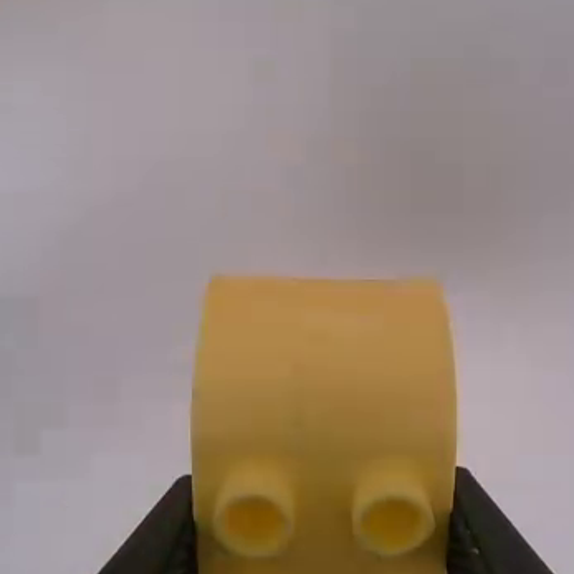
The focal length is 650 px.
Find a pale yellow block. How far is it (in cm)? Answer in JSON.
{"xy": [325, 411], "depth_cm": 7.9}
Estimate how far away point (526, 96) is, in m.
0.17
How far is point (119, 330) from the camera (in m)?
0.20
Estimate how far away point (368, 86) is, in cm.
17.6
